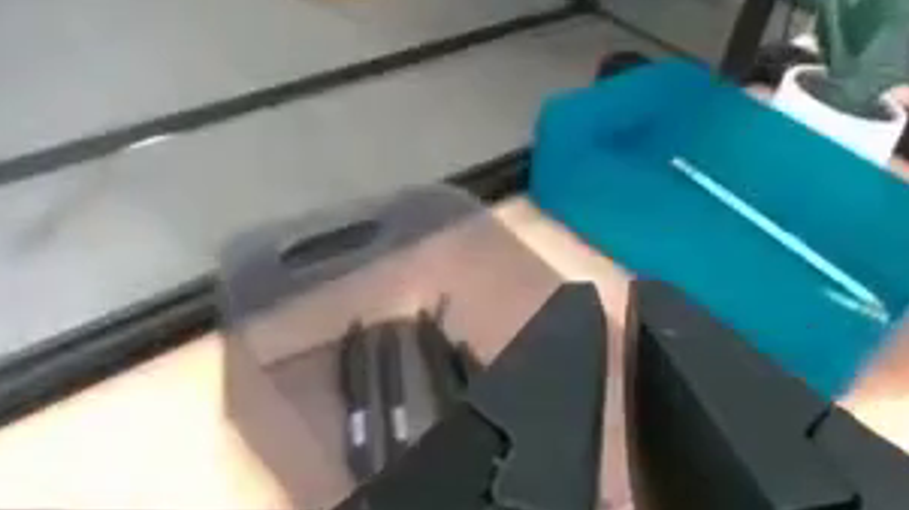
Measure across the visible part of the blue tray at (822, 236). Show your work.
Actual size ~ 27.0 cm
Opposite edges: (567, 95), (908, 313)
Size in pixels = sqrt((908 - 567)**2 + (313 - 95)**2) = 405 px
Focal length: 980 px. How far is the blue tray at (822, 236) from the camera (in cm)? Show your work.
Depth = focal length * actual size / size in pixels = 980 * 27.0 / 405 = 65.3 cm
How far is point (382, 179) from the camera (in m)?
2.193
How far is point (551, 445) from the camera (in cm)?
6.8
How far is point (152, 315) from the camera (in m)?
0.472
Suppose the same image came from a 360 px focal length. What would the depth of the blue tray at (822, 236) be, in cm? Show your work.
Depth = focal length * actual size / size in pixels = 360 * 27.0 / 405 = 24.0 cm
